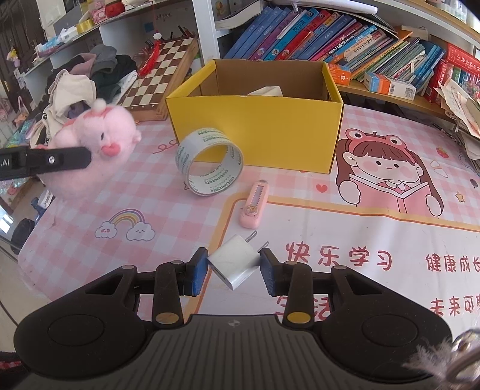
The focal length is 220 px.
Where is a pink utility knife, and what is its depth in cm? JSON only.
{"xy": [254, 204], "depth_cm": 27.8}
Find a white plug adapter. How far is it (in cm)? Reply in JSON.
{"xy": [235, 261], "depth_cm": 12.7}
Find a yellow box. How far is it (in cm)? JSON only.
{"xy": [255, 129], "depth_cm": 29.0}
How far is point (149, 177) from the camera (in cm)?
35.8
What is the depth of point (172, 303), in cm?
6.5
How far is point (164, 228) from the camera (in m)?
0.286
